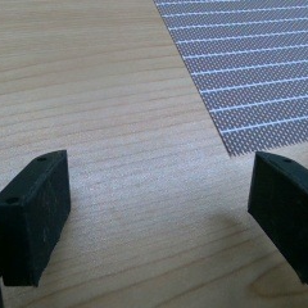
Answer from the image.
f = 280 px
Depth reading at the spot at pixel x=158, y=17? Looks like 17.3 centimeters.
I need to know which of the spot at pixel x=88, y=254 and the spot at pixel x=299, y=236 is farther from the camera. The spot at pixel x=88, y=254, by depth.
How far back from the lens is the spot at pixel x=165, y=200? About 11.2 centimeters.
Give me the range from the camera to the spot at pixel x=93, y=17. Its depth is about 16.3 centimeters.
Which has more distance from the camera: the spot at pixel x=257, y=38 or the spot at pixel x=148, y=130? The spot at pixel x=257, y=38 is further.
